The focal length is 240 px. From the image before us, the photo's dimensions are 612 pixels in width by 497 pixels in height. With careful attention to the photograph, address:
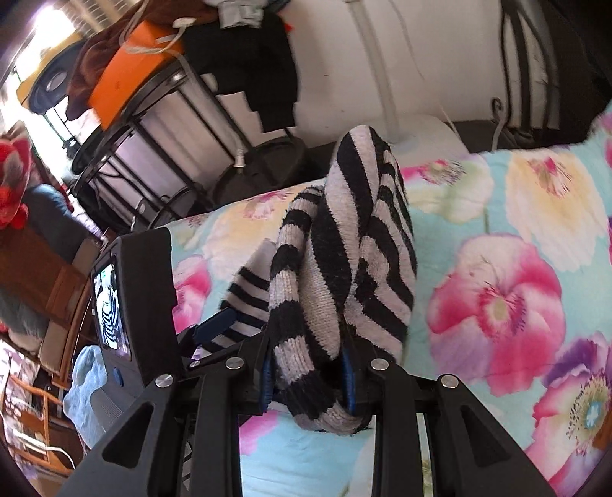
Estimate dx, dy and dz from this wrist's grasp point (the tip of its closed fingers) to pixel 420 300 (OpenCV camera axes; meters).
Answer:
(0.130, 0.011, 0.119)

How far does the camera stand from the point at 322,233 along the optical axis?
101 millimetres

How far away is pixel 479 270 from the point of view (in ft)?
0.748

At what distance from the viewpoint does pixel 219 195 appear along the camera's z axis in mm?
732

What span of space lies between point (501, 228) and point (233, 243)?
0.427 meters

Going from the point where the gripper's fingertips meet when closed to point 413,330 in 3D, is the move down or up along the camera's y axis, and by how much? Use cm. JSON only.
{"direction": "down", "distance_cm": 4.4}

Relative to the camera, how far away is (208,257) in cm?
42.1

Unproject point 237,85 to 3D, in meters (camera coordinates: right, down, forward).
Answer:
(-0.127, -0.317, 0.328)

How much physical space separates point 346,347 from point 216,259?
0.372 meters

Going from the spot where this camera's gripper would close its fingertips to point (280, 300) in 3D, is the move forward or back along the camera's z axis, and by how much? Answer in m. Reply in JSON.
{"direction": "back", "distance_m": 0.039}

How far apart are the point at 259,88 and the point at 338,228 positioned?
475mm

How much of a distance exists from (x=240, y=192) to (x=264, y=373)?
68.2cm

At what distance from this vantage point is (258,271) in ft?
1.083

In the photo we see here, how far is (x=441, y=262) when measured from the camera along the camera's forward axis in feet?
0.834

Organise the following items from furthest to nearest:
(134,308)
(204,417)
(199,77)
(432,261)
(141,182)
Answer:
(141,182), (199,77), (432,261), (134,308), (204,417)

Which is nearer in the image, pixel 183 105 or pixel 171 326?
pixel 171 326

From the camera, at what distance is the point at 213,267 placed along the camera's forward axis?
40.4cm

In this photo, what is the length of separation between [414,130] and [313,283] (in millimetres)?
623

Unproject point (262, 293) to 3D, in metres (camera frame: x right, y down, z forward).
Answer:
(-0.063, 0.048, 0.326)

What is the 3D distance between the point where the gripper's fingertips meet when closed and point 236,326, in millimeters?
198

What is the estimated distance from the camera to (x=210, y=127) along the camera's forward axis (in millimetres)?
675

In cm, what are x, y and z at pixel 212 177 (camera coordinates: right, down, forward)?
(-42.6, -36.6, 94.9)

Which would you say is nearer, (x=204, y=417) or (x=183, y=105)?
(x=204, y=417)

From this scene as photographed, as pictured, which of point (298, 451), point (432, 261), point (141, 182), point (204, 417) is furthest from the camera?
point (141, 182)

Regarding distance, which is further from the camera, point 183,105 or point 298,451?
point 183,105

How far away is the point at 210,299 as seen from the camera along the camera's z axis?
375mm

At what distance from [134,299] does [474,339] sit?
0.952 feet
